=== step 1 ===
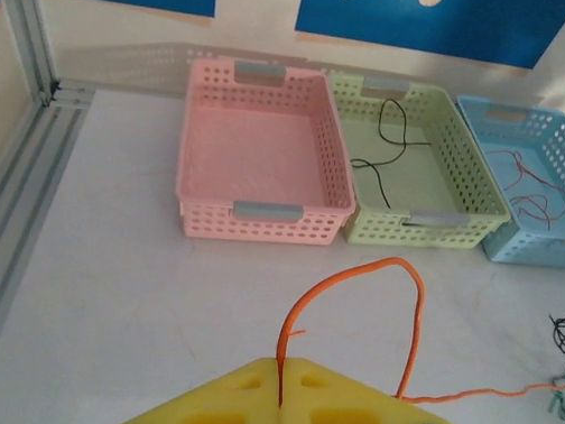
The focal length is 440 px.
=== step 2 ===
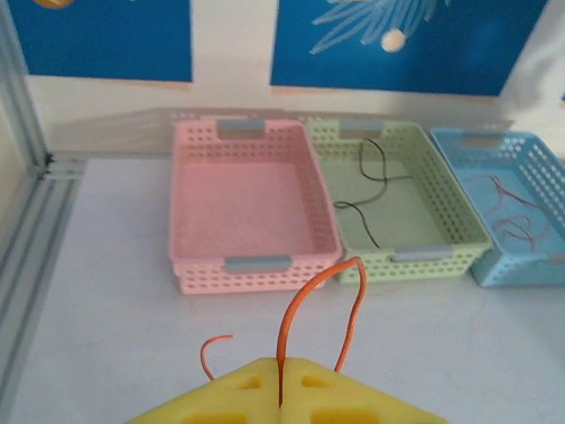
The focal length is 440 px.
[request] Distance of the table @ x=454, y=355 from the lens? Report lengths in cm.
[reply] 55.4
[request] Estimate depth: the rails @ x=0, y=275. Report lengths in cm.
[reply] 57.5
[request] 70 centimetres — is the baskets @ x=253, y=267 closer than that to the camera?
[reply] Yes
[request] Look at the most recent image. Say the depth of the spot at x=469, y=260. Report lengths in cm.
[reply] 61.5
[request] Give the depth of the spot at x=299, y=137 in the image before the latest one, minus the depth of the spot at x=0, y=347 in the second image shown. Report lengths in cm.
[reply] 20.7
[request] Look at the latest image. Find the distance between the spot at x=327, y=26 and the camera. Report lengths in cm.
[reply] 67.1
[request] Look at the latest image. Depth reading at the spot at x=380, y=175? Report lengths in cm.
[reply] 78.9
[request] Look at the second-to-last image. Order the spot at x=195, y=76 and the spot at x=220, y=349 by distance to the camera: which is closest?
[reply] spot at x=220, y=349
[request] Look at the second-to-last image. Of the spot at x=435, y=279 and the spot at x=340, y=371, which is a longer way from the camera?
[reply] spot at x=435, y=279
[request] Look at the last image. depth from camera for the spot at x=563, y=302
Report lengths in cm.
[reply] 63.6
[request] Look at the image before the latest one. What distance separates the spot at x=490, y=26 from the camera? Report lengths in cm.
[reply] 69.6
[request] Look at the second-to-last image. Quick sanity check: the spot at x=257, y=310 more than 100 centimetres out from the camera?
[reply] No
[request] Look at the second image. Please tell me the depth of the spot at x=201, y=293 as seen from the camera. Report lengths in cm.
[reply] 56.9
